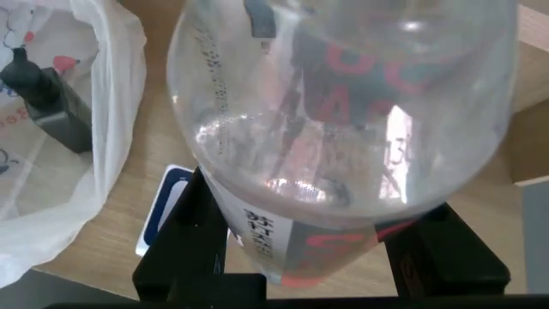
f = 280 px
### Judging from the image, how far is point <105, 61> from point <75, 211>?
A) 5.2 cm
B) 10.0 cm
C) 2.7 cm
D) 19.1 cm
D

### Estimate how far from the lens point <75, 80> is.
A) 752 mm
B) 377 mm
B

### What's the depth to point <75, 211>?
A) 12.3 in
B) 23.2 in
A

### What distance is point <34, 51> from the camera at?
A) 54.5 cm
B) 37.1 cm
B

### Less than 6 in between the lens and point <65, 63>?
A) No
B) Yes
A

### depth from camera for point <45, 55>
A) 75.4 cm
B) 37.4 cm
B

